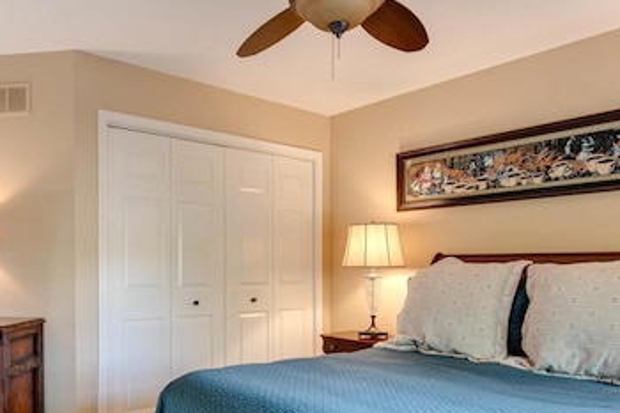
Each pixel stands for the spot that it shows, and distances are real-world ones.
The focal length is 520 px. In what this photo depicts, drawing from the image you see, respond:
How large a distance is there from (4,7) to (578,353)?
121 inches

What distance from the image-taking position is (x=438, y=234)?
369cm

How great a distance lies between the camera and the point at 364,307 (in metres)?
4.07

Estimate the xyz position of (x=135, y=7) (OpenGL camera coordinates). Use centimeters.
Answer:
(-88, 98, -261)

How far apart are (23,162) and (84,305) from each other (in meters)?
0.95

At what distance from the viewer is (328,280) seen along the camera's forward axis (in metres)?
4.37

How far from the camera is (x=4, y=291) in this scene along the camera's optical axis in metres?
2.92

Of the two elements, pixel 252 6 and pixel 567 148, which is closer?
pixel 252 6

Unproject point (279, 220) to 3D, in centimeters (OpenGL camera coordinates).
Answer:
(-26, -12, -408)

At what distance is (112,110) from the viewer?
3.19m

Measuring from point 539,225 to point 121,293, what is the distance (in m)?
2.56

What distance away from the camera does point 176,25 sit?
281cm

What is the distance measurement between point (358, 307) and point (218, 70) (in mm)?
2059

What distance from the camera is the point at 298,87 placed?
383cm

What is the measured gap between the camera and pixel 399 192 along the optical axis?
12.8 ft

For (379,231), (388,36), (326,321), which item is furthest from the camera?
(326,321)

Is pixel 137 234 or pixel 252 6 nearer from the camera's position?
pixel 252 6

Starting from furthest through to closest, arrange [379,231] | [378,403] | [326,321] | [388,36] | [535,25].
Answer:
[326,321], [379,231], [535,25], [388,36], [378,403]

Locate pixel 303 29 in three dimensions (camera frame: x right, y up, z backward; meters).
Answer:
(-0.05, 0.94, -2.94)

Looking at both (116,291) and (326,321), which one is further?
(326,321)

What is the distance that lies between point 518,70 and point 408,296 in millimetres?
1557

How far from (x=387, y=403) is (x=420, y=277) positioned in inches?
55.7

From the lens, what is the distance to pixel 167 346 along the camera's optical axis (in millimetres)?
3332
